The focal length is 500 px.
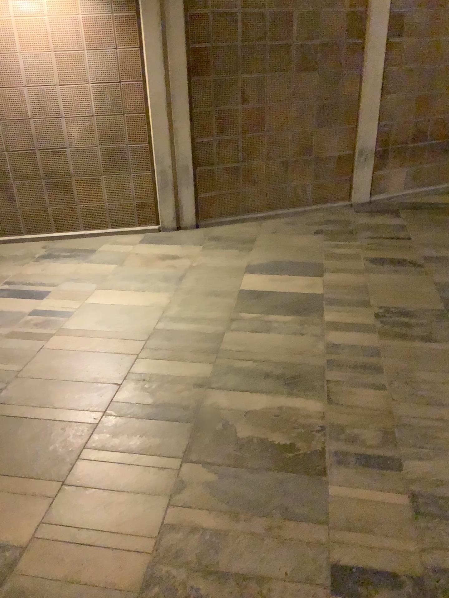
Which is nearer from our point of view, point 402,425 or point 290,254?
point 402,425

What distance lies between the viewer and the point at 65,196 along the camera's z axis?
14.8 ft

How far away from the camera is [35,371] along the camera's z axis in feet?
8.94

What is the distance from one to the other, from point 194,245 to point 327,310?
159 cm

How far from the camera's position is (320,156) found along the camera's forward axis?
494 cm

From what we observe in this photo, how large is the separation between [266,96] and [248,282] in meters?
1.93

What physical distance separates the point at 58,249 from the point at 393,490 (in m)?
3.44

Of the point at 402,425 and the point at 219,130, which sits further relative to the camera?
the point at 219,130

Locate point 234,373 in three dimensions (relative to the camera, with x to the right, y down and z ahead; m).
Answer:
(0.06, 0.44, 2.66)

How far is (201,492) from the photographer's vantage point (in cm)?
194

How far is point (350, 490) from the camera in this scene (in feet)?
6.34

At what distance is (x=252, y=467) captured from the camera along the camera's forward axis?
2.05 metres

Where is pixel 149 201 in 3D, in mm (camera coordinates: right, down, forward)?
(-693, -860, 4648)

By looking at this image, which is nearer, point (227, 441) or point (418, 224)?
point (227, 441)

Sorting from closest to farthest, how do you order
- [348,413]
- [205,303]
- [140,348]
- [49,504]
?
[49,504] → [348,413] → [140,348] → [205,303]

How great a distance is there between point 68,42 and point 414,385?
11.9 feet

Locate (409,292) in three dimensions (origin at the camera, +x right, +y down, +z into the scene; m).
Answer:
(1.29, 0.00, 3.44)

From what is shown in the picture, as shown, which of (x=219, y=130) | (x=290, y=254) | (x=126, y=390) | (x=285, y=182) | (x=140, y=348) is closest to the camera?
(x=126, y=390)

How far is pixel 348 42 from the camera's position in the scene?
15.0 ft

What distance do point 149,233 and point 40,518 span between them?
3139 millimetres

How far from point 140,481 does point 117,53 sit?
3.46 m

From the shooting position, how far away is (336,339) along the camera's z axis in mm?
2938

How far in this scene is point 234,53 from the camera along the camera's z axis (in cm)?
429
